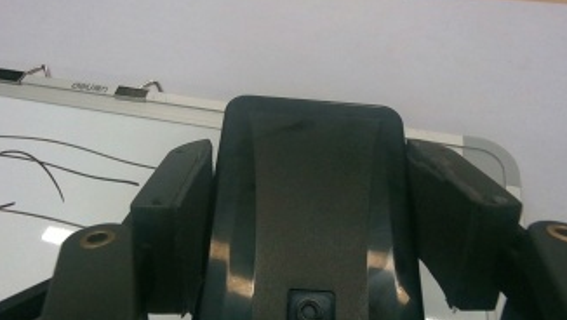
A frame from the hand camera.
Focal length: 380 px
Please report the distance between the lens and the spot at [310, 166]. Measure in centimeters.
~9.1 cm
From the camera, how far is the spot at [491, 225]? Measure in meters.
~0.070 m
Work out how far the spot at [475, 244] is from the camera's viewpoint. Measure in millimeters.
~72 mm
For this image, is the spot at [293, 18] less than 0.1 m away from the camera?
No
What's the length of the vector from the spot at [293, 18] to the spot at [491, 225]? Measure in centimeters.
~22.2 cm
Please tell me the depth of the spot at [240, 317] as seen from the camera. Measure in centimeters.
~7.4 cm
